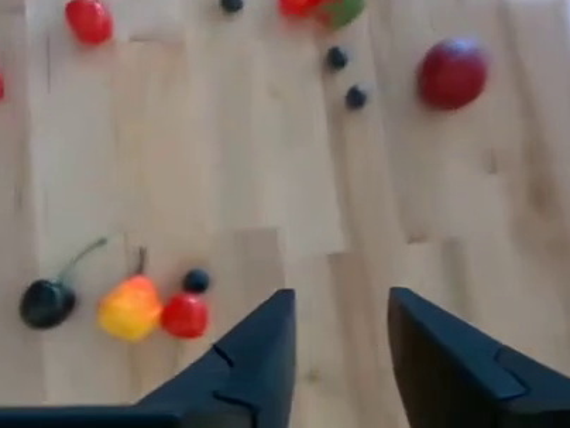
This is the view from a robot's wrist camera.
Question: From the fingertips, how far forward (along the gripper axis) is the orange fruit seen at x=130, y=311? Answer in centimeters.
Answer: 10.7 cm

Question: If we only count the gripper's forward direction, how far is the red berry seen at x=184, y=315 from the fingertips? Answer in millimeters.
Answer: 118 mm

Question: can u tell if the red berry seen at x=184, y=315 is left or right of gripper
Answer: left

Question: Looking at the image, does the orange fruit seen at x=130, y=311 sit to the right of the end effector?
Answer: no

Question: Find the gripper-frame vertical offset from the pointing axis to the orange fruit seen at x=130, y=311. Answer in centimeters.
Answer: down 6.0 cm

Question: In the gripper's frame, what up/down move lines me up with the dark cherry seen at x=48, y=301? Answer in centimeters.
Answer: down 5.3 cm

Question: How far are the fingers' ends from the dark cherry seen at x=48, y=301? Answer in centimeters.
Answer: 18.1 cm

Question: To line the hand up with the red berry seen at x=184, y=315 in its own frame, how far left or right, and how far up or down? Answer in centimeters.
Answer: left 7.6 cm; down 6.9 cm

